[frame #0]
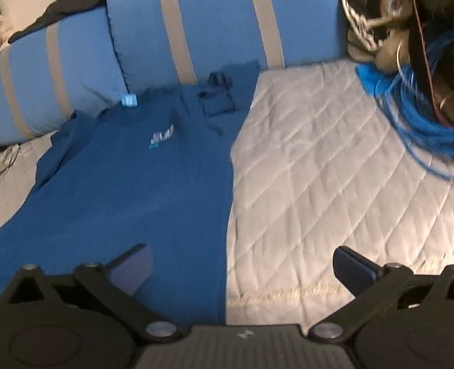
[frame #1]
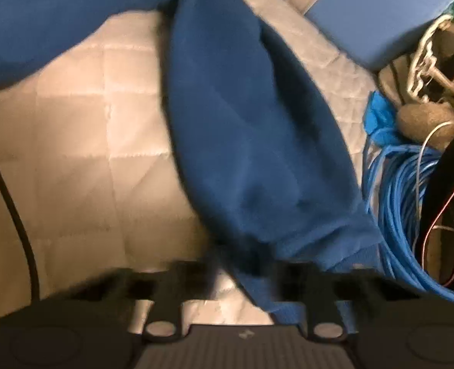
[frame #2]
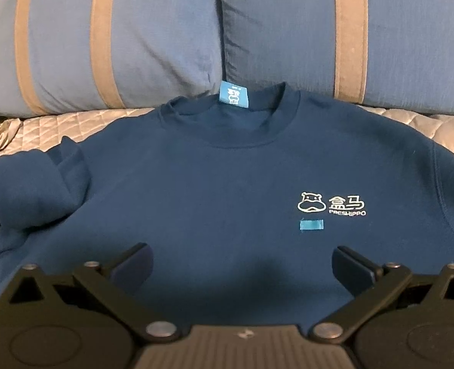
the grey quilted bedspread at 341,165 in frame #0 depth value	0.398 metres.
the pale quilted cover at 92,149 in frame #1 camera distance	0.155 metres.
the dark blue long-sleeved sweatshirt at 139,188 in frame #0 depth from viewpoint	0.482 metres.
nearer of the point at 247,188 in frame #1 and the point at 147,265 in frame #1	The point at 147,265 in frame #1.
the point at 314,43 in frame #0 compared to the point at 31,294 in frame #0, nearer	The point at 31,294 in frame #0.
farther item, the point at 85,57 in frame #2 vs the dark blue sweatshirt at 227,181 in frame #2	The point at 85,57 in frame #2.
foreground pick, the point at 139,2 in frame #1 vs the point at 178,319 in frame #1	The point at 178,319 in frame #1.
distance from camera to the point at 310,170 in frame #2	0.279 metres.
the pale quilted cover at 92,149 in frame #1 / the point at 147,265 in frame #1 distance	0.074 metres.
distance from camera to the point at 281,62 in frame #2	0.349 metres.
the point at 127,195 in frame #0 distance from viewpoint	0.479 metres.
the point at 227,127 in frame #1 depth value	0.185 metres.
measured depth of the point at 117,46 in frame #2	0.382 metres.
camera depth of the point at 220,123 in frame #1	0.183 metres.
